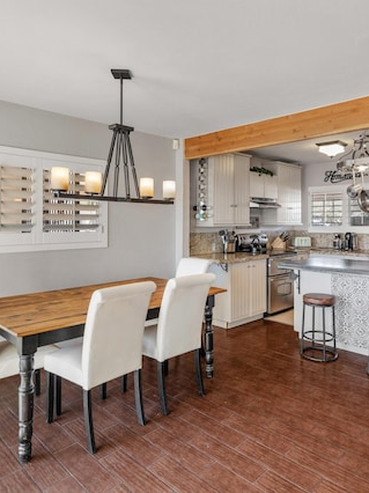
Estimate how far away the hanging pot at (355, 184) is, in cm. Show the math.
Endpoints: (359, 172), (350, 198)
Real span: about 26.8 cm
Span in pixels = sqrt((359 - 350)^2 + (198 - 172)^2) = 28 px
Focal length: about 370 px
Depth = focal length * real span / span in pixels = 370 * 26.8 / 28 = 354.1 cm
